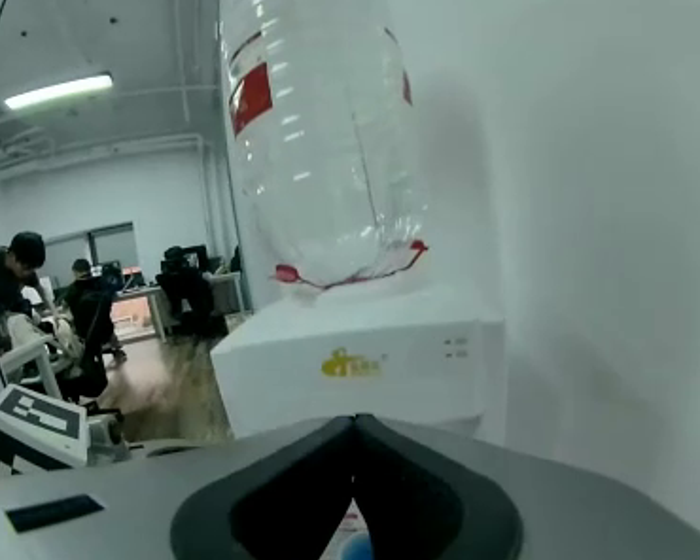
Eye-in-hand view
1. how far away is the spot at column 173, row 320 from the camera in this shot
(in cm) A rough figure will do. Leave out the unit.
342
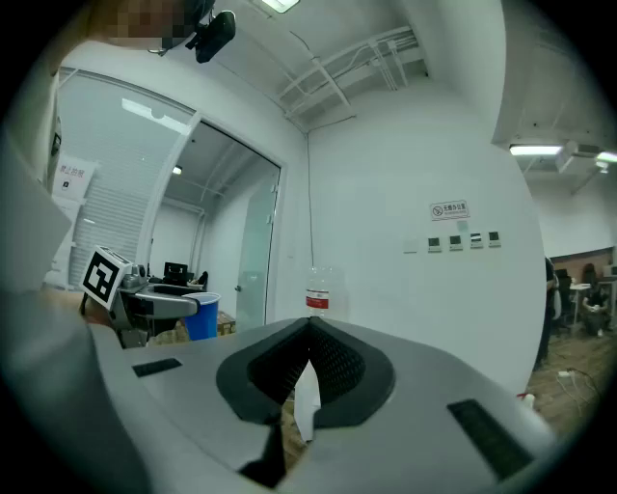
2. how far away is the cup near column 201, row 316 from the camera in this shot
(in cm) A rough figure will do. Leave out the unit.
18
